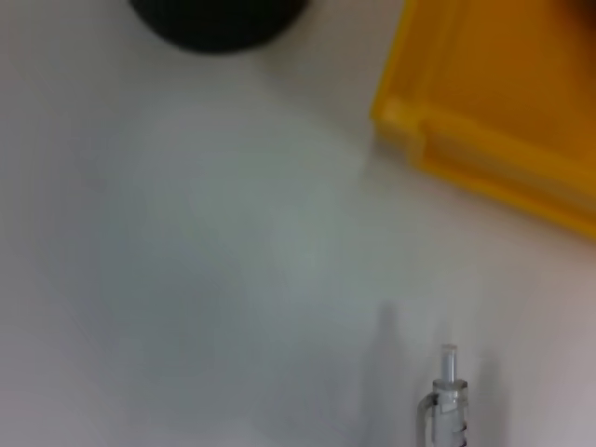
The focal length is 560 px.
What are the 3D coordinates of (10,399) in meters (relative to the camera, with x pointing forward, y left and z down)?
(0.218, 0.112, 0.067)

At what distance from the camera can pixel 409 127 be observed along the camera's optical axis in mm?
170

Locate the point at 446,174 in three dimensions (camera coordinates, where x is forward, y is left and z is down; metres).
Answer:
(0.202, -0.051, -0.018)

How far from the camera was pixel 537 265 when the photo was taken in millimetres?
216

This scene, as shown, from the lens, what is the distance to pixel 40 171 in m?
0.228

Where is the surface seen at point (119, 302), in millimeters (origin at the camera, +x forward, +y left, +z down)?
(221, 72, 30)

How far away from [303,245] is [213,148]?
0.053 m

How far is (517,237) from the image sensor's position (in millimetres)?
217

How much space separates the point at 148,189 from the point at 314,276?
7.4cm

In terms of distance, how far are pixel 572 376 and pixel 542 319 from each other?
2.3 cm

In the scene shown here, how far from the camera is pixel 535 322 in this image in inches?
8.40

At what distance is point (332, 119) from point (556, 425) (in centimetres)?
14.2

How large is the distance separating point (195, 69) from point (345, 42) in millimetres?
62

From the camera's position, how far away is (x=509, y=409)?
0.210m

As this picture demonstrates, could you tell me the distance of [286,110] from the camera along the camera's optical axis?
0.743 feet

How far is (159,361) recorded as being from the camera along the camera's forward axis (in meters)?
0.218

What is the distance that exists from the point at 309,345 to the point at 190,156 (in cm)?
8.8

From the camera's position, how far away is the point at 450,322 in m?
0.215
